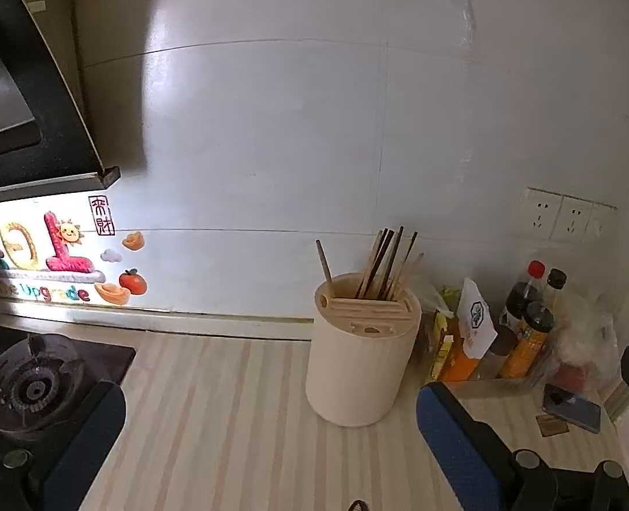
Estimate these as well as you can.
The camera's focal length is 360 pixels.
So how far away from us is the point at [209, 460] in this picture (mm)?
=> 421mm
Compare the depth of the point at [127, 76] and the point at [521, 286]; which is closer to the camera?
=> the point at [127, 76]
What's the depth of the gas hob at [28, 391] in this frame (mm)?
=> 435mm
Is the point at [83, 339] less than 1000mm away from where the picture was taken? Yes or no?
=> yes
Compute the depth of the cream cylindrical utensil holder at [360, 354] in camera coordinates. Use mm.
=> 414mm
Is the point at [211, 62] more in the foreground than the point at [193, 306]? Yes or no?
=> yes
In this image, is the point at [58, 414] over 200mm away from the camera? Yes or no?
=> yes
How far are the gas hob at [28, 391] and the cream cylindrical utensil holder at [360, 354] from each other (mm)?
=> 567mm
